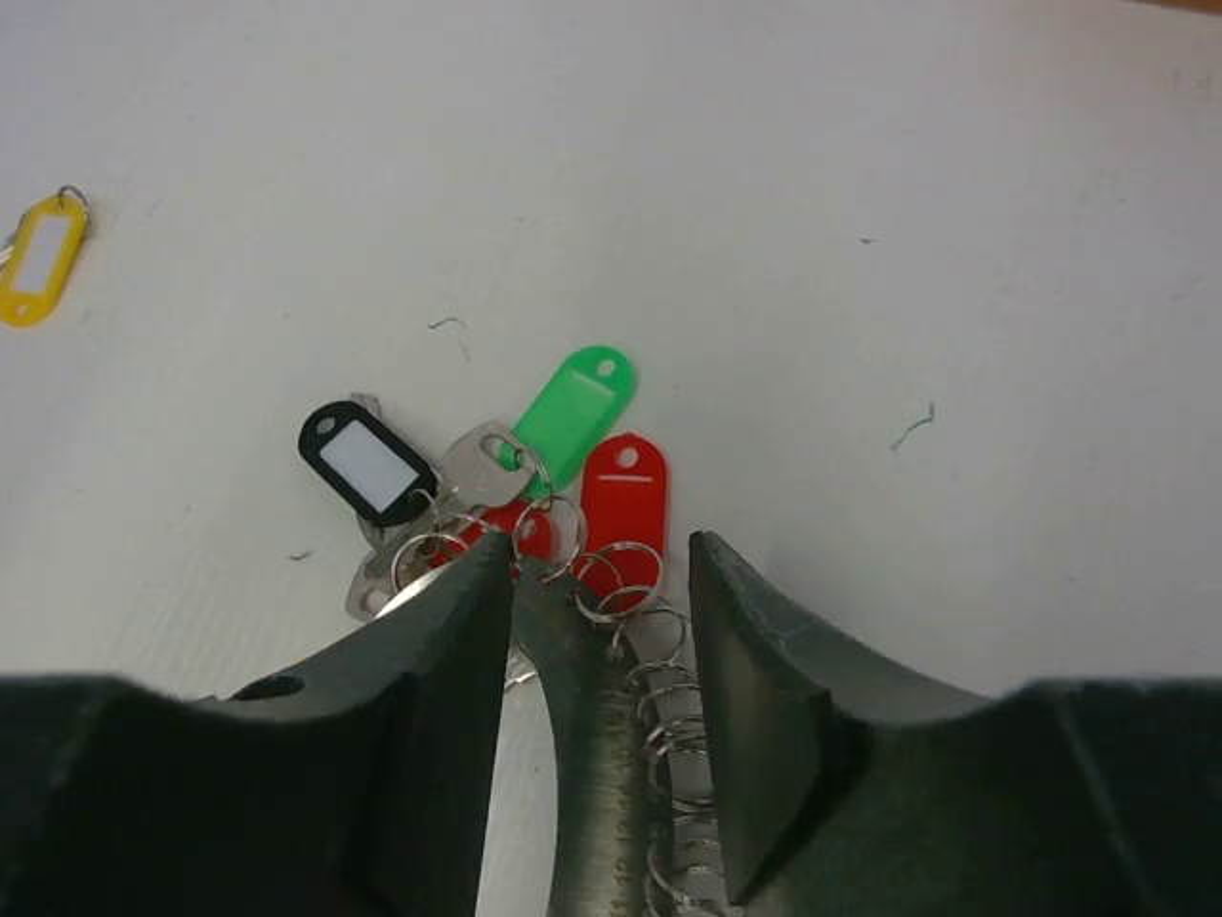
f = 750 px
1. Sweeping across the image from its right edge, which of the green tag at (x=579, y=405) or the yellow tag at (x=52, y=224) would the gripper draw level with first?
the green tag
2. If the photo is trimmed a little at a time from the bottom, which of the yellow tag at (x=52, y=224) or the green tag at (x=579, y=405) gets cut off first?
the green tag
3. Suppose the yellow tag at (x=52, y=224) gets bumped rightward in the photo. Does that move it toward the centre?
yes
